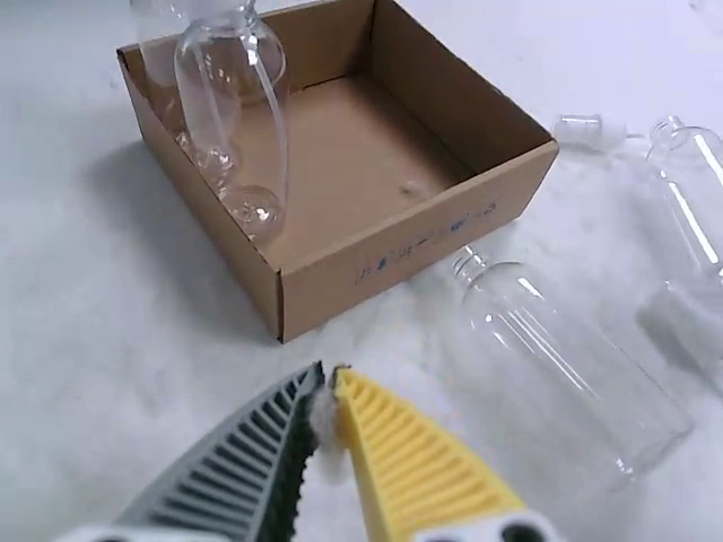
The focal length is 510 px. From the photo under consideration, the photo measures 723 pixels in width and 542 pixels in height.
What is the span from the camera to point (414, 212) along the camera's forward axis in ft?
0.69

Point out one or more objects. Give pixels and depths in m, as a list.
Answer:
- cardboard box (397, 254): 0.230 m
- tabletop (90, 339): 0.218 m

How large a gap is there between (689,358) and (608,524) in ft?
0.33

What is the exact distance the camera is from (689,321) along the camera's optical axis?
10.49 inches

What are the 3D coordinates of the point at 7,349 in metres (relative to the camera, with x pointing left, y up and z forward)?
(0.147, -0.032, 0.211)

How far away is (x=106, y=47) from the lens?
1.101 ft

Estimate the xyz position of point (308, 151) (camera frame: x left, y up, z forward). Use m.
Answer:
(0.032, 0.071, 0.301)

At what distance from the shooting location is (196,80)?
0.19m

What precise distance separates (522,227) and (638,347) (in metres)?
0.09

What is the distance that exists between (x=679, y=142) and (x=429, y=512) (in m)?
0.37

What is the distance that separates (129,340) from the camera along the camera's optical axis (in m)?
0.22

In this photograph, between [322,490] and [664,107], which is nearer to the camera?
[322,490]

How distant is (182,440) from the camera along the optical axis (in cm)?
19.9

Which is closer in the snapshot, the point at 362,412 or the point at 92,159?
the point at 362,412

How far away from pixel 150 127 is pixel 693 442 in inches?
11.59

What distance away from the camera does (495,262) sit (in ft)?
0.90

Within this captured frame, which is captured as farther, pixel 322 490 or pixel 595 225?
pixel 595 225

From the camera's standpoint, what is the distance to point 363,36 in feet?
1.08
